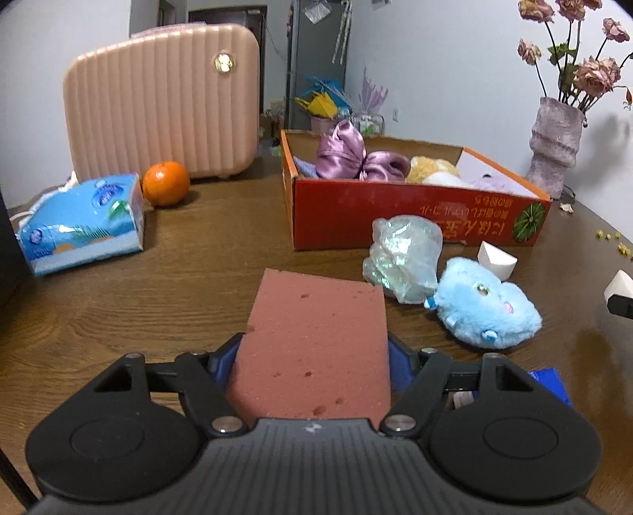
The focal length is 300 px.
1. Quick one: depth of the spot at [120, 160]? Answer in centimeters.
About 34.7 centimeters
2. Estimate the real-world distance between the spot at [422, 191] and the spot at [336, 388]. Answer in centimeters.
About 20.1 centimeters
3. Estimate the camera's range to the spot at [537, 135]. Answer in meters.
About 0.512 meters
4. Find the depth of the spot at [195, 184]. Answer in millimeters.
About 405 millimeters
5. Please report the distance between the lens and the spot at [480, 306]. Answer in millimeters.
About 171 millimeters
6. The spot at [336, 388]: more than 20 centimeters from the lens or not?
No
